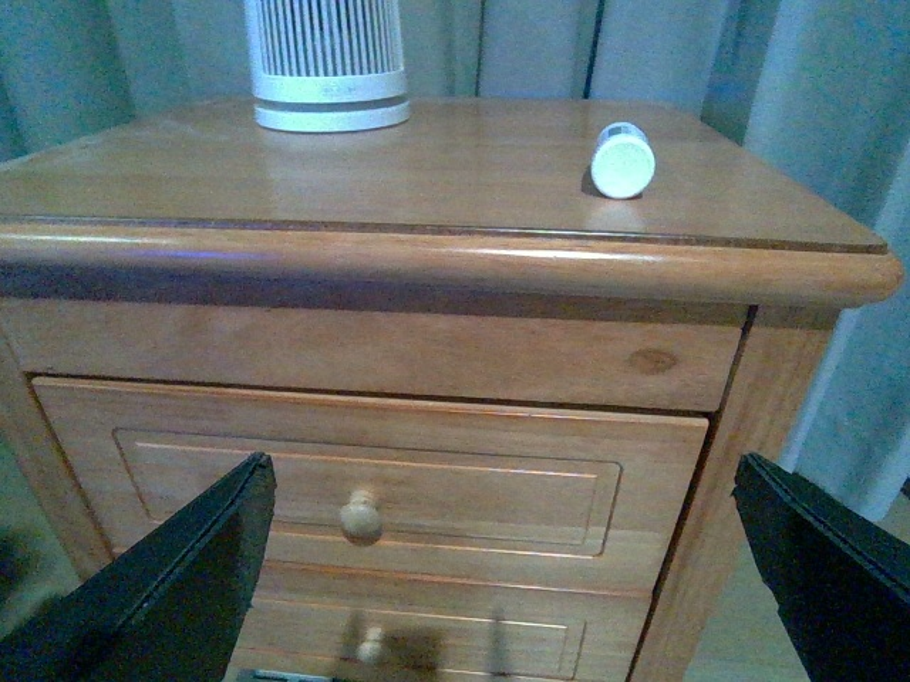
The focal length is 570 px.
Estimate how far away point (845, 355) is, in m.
0.678
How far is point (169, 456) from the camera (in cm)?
32.9
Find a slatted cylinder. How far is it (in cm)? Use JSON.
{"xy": [327, 63], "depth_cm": 41.3}
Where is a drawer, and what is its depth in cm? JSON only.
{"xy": [371, 469], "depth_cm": 31.9}
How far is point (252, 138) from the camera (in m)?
0.410
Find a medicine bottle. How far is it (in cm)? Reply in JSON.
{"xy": [623, 159], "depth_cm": 26.9}
